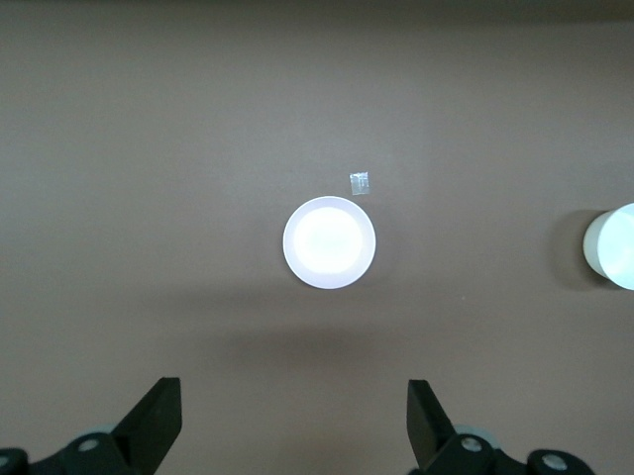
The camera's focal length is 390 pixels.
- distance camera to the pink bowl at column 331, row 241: 53 centimeters.
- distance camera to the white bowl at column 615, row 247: 53 centimeters.
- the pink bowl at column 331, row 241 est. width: 12 centimeters.
